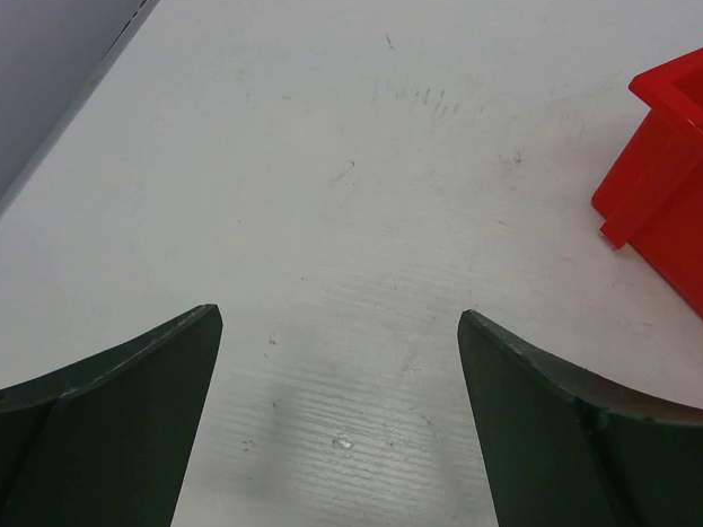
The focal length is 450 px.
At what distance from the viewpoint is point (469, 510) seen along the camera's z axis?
17.3cm

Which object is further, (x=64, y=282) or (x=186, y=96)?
(x=186, y=96)

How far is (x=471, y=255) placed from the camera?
22.8cm

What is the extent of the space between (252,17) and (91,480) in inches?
13.73

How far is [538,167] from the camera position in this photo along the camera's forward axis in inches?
9.97

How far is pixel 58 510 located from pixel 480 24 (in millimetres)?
357

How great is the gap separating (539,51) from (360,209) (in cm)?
17.8

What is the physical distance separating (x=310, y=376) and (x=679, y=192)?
175 mm

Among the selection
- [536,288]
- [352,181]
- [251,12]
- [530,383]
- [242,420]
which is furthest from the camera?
[251,12]

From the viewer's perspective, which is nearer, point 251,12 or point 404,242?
point 404,242

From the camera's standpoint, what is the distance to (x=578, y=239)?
229 millimetres

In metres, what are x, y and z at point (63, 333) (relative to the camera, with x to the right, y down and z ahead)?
(-0.144, 0.035, 0.220)

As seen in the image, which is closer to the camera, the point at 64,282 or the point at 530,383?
the point at 530,383

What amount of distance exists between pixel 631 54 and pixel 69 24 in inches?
16.62

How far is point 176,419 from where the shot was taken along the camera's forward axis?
115 millimetres

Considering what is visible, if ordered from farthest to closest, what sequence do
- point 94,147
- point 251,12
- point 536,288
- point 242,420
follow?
point 251,12, point 94,147, point 536,288, point 242,420

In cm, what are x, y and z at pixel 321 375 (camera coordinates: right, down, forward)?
(-1.4, 5.1, 20.3)

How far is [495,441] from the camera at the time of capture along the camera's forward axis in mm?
109

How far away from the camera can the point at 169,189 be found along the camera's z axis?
0.859 feet

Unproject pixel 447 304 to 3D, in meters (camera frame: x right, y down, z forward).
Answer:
(0.047, 0.020, 0.216)

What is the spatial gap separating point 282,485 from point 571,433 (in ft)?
0.47

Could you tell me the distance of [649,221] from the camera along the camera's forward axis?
203 mm

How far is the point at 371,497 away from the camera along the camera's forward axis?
0.18 m
